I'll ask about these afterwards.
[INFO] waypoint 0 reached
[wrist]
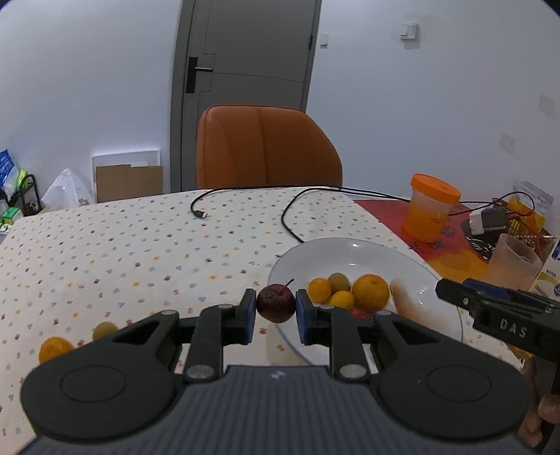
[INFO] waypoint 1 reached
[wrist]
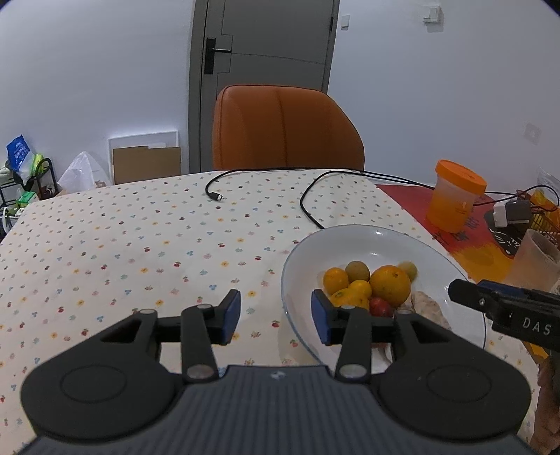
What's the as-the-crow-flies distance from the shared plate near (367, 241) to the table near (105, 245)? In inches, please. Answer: 12.4 inches
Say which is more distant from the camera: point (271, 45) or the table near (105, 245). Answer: Point (271, 45)
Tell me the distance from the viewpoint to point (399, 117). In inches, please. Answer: 39.5 inches
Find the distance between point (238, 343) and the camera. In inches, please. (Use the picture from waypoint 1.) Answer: 7.8 inches
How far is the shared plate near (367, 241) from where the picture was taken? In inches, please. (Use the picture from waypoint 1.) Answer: 11.2 inches
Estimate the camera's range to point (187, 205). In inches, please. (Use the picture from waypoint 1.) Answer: 14.4 inches
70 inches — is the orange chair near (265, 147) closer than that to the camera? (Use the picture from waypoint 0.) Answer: Yes
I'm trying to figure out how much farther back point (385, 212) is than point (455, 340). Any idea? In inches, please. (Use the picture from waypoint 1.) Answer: 13.6 inches
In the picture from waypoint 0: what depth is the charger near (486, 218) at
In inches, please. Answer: 18.3 inches
